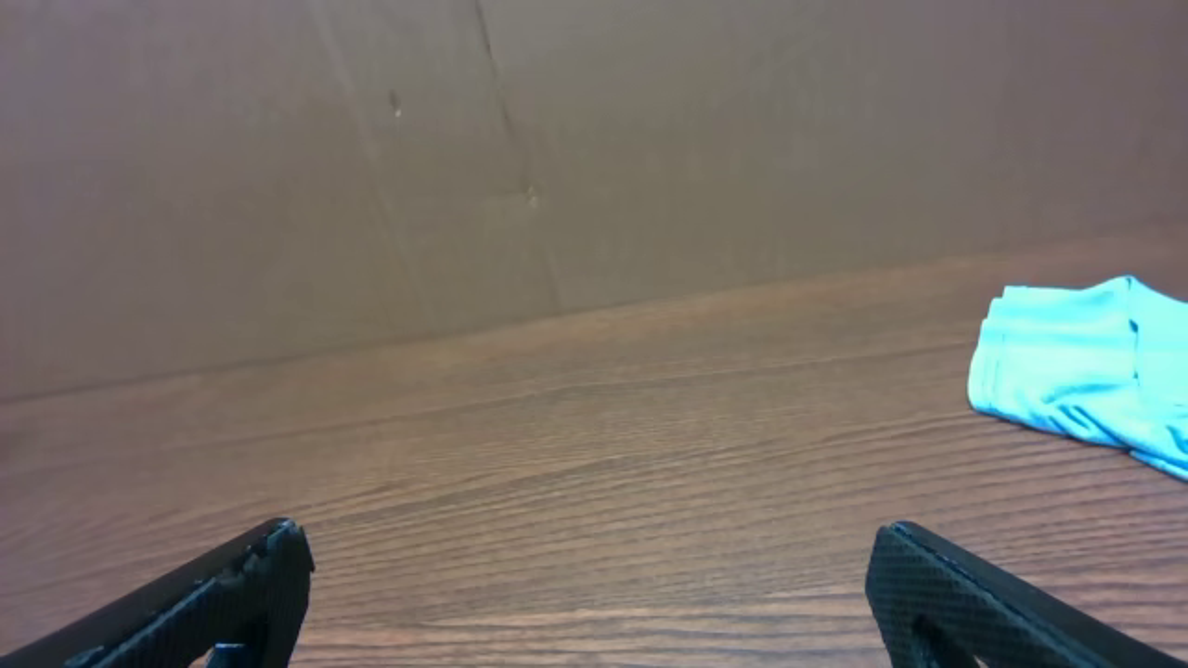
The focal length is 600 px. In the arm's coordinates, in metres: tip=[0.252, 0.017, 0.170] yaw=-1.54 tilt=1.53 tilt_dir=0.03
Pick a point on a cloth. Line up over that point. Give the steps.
Cloth: pixel (1079, 368)
Spot straight below the gripper: below the image
Offset right in the image: about 0.279 m
Offset up in the image: about 0.258 m
Image right, in the arm's axes = (cos(yaw), sin(yaw)) = (cos(-1.54), sin(-1.54)) = (0.031, -1.000)
Image up, in the arm's axes = (-sin(yaw), cos(yaw)) = (1.000, 0.031)
Move = offset right * image right + offset up * image up = 0.279 * (0.031, -1.000) + 0.258 * (1.000, 0.031) = (0.267, -0.271) m
Goal = tip + move = (0.252, 0.017) + (0.267, -0.271) = (0.519, -0.254) m
Length of the move = sqrt(0.267^2 + (-0.271)^2) = 0.380 m
Already lined up (within 0.02 m)? 0.380 >= 0.02, so no
